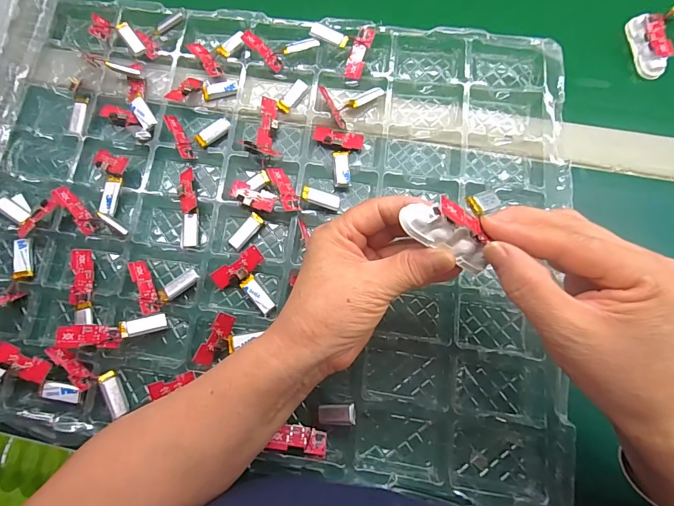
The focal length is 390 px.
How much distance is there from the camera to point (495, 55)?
354mm

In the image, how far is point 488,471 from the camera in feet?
0.97

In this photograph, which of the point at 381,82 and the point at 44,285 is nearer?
the point at 44,285

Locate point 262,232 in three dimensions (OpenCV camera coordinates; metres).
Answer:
(-0.065, -0.018, 0.326)

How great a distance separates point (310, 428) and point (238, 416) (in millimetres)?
81

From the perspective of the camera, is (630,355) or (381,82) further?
(381,82)

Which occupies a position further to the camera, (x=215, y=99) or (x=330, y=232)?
(x=215, y=99)

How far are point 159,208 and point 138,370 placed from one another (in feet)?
0.44

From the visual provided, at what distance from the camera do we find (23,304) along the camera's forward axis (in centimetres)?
29.6

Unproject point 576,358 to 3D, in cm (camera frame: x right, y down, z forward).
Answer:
(11.4, 5.0, 20.2)

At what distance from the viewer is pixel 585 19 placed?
2.234ft

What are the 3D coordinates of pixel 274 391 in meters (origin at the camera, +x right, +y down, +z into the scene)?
(-0.038, 0.081, 0.231)

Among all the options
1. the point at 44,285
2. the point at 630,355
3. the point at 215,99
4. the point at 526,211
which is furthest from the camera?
the point at 215,99

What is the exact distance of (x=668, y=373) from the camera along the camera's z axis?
0.19 metres

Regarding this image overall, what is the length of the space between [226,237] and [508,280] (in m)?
0.21

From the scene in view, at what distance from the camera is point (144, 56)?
1.108ft

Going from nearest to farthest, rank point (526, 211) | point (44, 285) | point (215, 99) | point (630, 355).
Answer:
point (630, 355) < point (526, 211) < point (44, 285) < point (215, 99)

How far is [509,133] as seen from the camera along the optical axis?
348 mm

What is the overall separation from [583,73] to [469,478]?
0.74m

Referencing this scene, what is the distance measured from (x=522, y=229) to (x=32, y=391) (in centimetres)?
36.6

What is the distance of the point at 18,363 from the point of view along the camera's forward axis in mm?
272

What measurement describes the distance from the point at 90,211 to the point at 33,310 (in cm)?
9.1

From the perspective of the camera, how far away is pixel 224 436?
23.0 centimetres
